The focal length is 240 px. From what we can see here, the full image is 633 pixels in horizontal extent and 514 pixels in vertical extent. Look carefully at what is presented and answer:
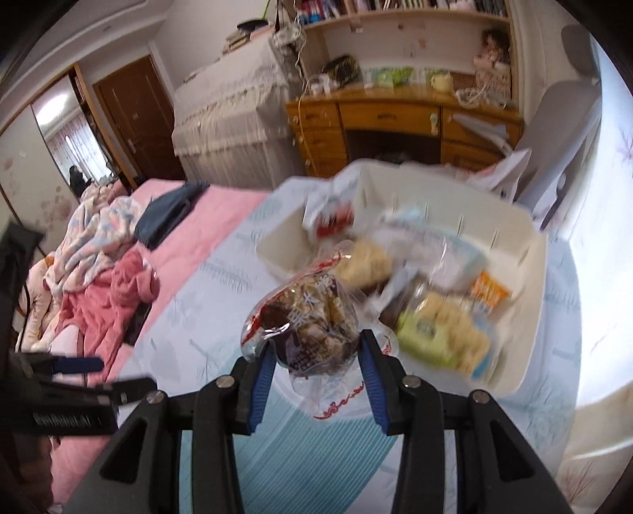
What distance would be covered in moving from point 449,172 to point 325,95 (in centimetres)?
77.3

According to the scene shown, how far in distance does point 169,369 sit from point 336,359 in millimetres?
335

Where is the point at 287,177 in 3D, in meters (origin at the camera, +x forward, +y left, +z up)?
(1.496, 0.197, 0.623)

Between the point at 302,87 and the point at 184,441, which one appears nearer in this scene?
the point at 184,441

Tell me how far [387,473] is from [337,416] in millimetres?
88

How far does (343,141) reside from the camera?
113.3cm

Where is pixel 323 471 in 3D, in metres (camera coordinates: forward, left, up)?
(0.191, -0.007, -0.209)

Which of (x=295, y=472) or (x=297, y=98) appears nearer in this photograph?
(x=295, y=472)

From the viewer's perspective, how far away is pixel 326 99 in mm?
977

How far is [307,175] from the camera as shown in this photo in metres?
1.53

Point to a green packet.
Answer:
(429, 336)

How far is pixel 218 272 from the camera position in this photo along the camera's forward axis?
0.42m

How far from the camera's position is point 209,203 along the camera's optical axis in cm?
91.6

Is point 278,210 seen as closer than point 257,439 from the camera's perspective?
No

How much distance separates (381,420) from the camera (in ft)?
0.22

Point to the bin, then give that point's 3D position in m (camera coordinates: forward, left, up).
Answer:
[514,368], at (0.148, -0.174, -0.085)

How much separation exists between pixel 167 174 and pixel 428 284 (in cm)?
355.6

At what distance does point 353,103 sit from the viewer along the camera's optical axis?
3.045 feet

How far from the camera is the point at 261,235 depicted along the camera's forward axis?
0.46m
